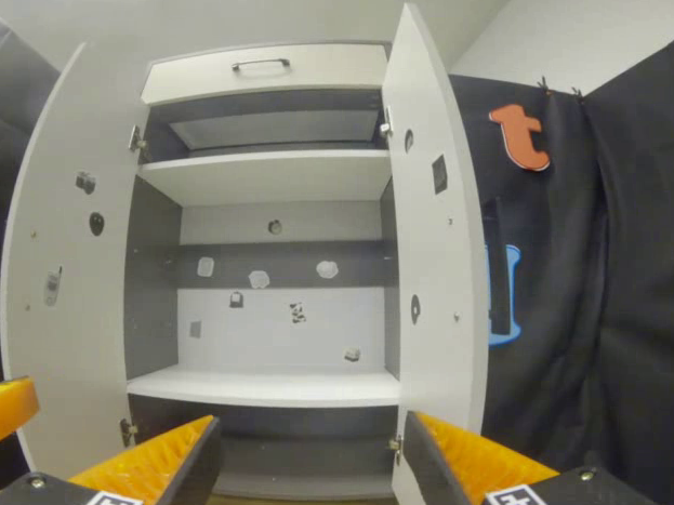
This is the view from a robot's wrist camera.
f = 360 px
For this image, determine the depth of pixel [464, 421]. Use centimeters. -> 25.0 centimeters
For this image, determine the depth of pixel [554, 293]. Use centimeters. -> 86.1 centimeters
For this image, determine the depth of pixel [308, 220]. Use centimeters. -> 82.6 centimeters
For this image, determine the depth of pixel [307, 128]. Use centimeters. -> 75.0 centimeters
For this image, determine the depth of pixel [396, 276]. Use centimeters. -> 61.0 centimeters
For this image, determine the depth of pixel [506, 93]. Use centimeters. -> 98.6 centimeters
